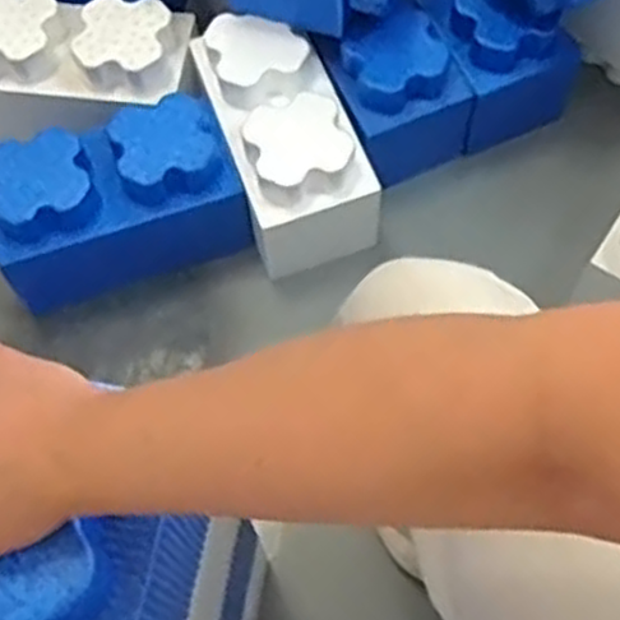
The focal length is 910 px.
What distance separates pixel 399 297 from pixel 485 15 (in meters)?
0.61

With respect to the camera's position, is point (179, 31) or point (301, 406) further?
point (179, 31)

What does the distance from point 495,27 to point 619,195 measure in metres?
0.33

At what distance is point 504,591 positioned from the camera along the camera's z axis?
0.53 metres

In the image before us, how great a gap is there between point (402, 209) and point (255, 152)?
223 mm

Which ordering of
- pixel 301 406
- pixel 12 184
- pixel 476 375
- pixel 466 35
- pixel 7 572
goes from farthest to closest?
pixel 466 35 → pixel 12 184 → pixel 7 572 → pixel 301 406 → pixel 476 375

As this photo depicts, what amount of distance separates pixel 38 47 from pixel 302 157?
36.0cm

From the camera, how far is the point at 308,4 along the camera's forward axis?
105.4 centimetres

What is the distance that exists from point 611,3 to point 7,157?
774 mm

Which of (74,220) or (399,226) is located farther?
(399,226)

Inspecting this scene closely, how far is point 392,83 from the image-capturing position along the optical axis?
109.6 centimetres

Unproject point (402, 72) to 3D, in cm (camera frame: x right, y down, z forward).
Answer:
(11.3, -29.0, 109.5)

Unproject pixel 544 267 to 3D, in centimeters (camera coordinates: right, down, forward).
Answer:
(32.7, -6.1, 128.5)

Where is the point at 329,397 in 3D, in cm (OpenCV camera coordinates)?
(0.7, 2.9, 31.6)

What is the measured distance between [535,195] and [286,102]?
0.40 metres

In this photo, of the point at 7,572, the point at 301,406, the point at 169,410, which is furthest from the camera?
the point at 7,572

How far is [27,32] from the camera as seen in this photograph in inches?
43.48

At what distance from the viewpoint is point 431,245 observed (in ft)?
4.00

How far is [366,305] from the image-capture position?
2.101 ft

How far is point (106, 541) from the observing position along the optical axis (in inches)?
18.38

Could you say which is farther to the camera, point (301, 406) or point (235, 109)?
point (235, 109)

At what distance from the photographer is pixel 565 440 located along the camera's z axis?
0.28m

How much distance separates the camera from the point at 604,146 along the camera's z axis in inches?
50.04
